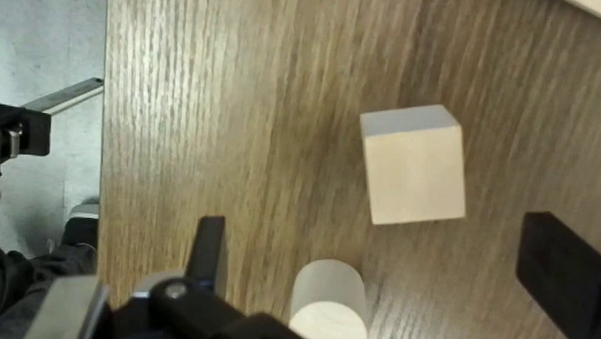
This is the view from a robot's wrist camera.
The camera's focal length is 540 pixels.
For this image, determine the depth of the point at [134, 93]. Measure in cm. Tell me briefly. Somewhere near 20.3 cm.
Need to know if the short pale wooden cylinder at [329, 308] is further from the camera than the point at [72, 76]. nope
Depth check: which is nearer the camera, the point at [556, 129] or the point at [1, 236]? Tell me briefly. Going with the point at [556, 129].
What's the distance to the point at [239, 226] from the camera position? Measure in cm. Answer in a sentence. Its depth is about 21.8 cm.
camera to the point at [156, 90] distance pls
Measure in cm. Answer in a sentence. The depth is 20.2 cm.
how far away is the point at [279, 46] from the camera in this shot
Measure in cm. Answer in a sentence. I'd estimate 19.2 cm.
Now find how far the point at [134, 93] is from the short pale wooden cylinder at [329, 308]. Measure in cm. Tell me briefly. Looks like 10.8 cm.
